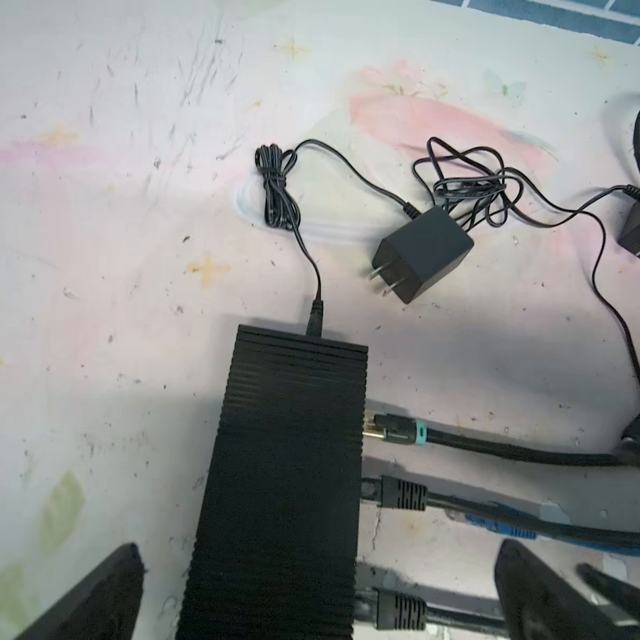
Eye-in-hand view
Output the position of the plug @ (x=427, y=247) relative to the camera: x, y, z in millimeters, axes x right, y down, z forward.

66, -56, 212

